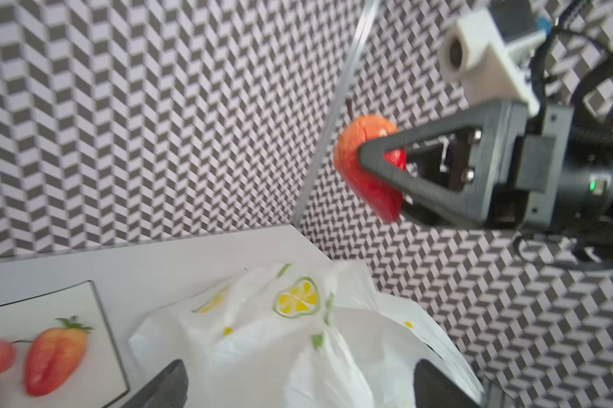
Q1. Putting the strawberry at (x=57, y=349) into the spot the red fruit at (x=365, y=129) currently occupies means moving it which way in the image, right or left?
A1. right

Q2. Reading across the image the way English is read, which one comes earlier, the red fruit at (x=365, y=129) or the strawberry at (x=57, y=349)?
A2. the strawberry

